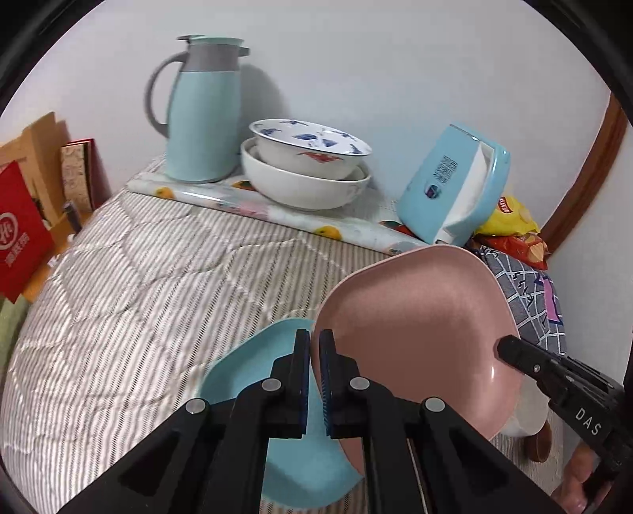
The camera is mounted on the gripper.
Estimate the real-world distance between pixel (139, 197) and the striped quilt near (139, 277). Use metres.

0.160 m

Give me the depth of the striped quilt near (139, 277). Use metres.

0.225 m

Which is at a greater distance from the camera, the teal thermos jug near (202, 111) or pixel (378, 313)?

The teal thermos jug near (202, 111)

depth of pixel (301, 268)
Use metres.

0.287 m

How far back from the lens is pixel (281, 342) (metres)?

0.195 m

